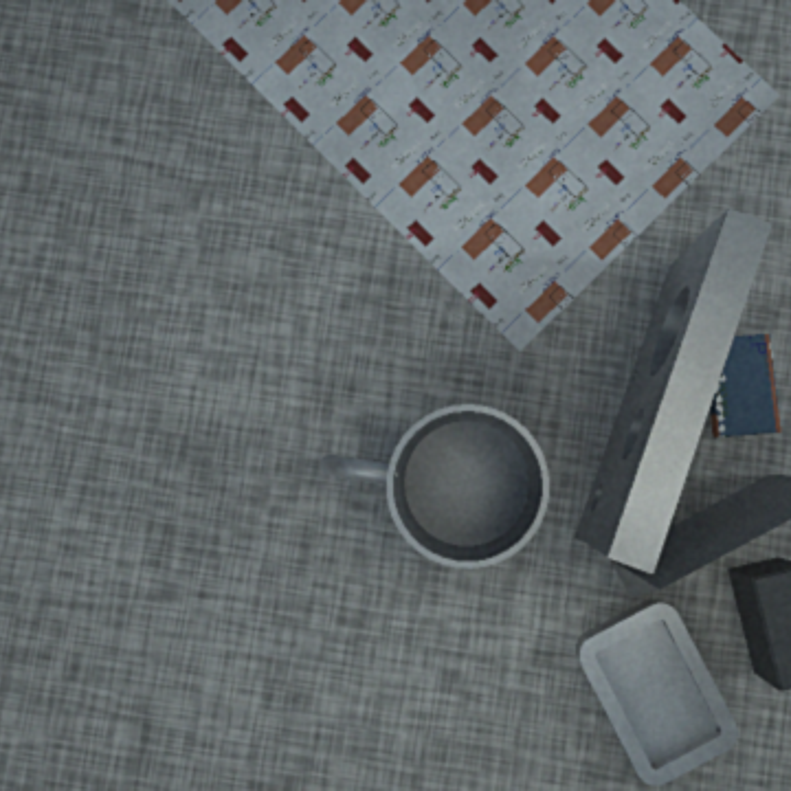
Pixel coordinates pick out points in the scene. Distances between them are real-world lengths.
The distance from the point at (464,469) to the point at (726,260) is 17.5 cm.
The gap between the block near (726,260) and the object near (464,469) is 2.8 cm.
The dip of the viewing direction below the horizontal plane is 83°.
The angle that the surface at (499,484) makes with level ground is 0°.
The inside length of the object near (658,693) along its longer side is 6.6 cm.
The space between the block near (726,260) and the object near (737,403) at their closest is 1.0 cm.
